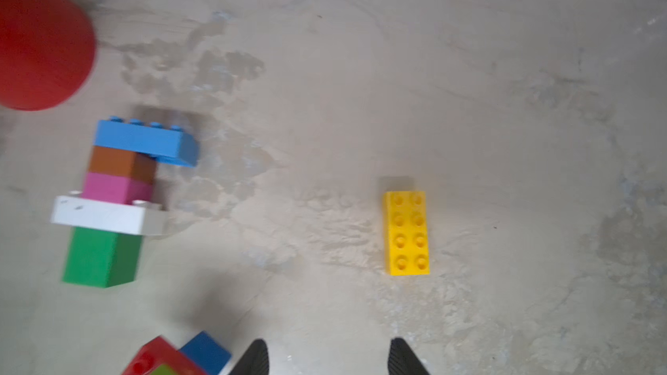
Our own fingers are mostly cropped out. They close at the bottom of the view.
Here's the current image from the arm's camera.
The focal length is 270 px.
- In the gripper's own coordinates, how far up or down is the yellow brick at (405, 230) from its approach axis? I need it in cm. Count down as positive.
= 3
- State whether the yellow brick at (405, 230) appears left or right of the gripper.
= right
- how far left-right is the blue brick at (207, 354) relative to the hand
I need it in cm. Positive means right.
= -10
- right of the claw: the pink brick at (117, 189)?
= No.
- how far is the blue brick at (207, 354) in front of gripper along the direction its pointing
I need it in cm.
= 7
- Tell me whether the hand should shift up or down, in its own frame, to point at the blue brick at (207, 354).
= down
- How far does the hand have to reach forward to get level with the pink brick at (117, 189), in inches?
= 5
